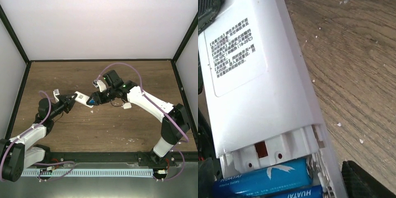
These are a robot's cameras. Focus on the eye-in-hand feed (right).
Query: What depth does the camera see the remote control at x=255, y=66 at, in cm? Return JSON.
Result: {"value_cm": 9.6}
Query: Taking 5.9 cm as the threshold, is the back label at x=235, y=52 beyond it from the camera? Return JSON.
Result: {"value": true}
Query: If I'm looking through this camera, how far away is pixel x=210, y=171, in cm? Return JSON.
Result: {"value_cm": 8.3}
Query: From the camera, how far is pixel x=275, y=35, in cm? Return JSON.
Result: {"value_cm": 9.5}
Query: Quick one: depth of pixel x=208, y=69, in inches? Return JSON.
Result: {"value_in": 4.3}
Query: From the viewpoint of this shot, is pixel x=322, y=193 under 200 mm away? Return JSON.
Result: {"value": true}
